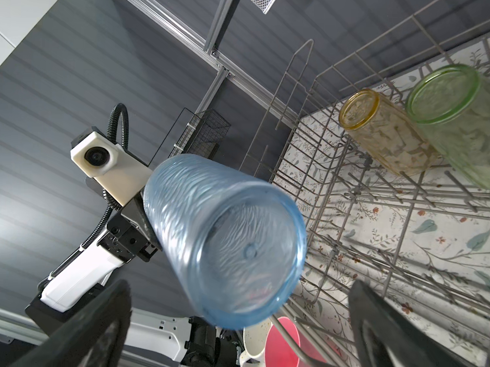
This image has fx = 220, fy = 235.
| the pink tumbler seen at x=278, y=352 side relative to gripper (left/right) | Right |
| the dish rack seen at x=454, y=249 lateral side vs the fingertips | Right |
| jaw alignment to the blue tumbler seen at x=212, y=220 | Left: 1.0 cm and up: 2.9 cm |
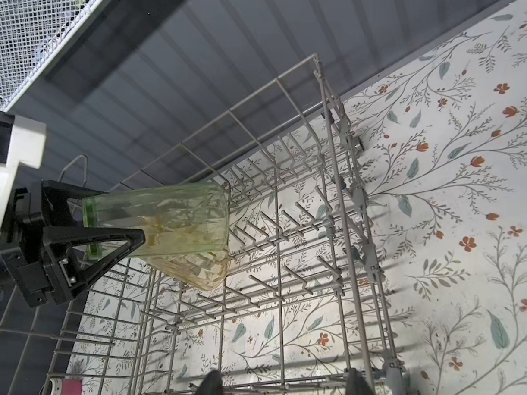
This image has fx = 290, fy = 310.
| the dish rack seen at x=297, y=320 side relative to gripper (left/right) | Right |
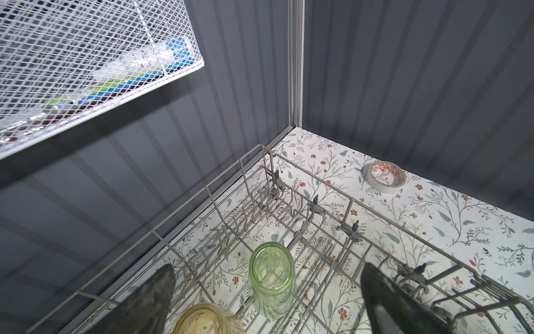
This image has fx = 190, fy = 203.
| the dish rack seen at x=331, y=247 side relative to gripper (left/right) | Right |
